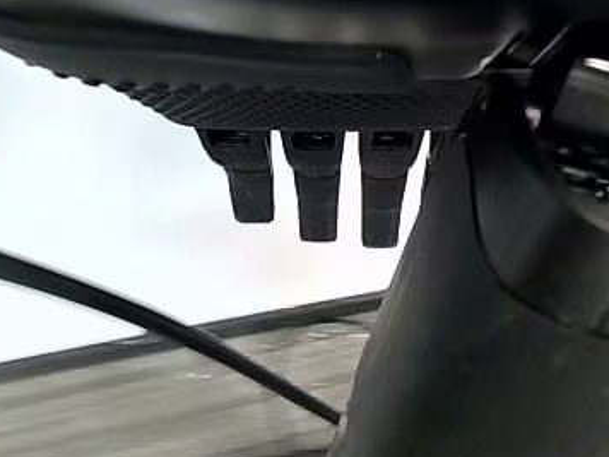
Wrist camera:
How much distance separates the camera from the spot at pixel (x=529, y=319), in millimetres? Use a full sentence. Looking through the camera, the spot at pixel (x=529, y=319) is about 59mm away.
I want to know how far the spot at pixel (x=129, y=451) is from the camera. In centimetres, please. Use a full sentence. From the lens, the spot at pixel (x=129, y=451) is about 61.1cm away.
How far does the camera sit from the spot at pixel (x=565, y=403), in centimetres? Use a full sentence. The spot at pixel (x=565, y=403) appears at a camera distance of 6.3cm.
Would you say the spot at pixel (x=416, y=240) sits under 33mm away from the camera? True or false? false
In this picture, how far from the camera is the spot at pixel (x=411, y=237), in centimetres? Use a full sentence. Looking through the camera, the spot at pixel (x=411, y=237) is about 7.4cm away.
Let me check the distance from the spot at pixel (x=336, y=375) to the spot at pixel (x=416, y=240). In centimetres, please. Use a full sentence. Between the spot at pixel (x=336, y=375) and the spot at pixel (x=416, y=240), the distance is 55.2cm.
